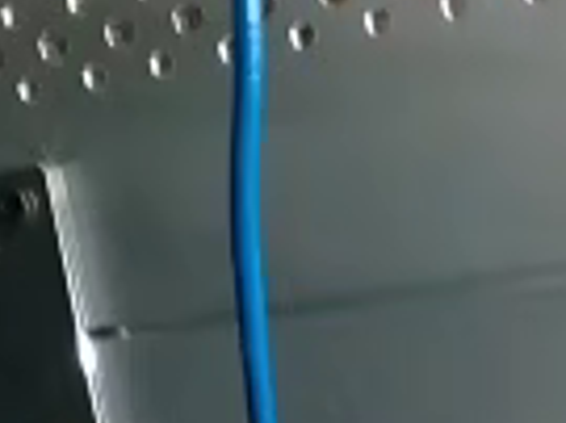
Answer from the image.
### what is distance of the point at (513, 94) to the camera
Its depth is about 322 millimetres.

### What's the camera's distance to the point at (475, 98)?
It's about 325 millimetres away.

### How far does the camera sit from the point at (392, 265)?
Approximately 335 millimetres.

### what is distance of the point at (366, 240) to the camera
Approximately 336 millimetres.

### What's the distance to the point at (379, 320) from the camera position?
The camera is 337 millimetres from the point at (379, 320).

